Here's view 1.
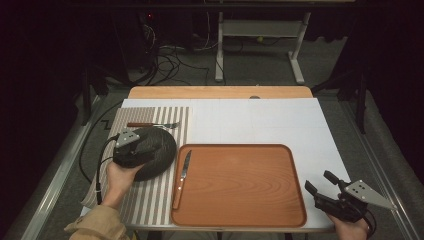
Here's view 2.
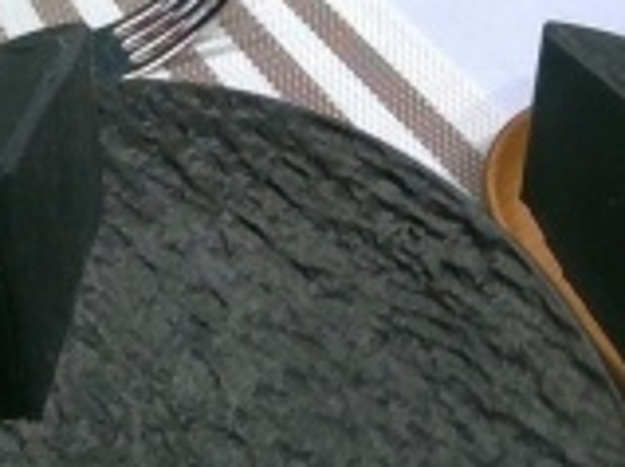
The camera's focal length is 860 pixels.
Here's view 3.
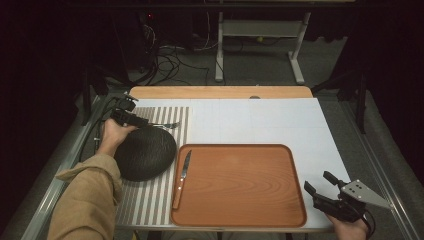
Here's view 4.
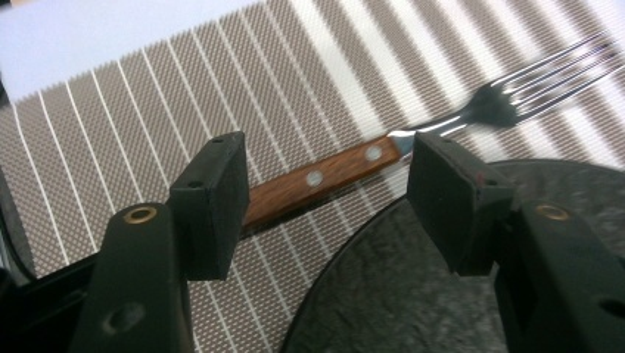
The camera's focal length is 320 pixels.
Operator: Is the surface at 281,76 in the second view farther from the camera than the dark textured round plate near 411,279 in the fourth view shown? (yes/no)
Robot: yes
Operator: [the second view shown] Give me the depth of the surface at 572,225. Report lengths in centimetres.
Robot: 10.4 cm
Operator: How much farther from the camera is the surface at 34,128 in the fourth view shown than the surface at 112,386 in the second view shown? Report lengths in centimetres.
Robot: 2.8 cm
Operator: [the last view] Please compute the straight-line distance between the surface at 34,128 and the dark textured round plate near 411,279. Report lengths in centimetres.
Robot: 26.0 cm
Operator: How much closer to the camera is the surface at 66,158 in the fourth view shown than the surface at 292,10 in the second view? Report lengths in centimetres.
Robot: 5.4 cm
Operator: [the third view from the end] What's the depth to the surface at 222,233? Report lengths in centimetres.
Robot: 20.5 cm
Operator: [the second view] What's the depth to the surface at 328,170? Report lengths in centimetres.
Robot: 21.1 cm
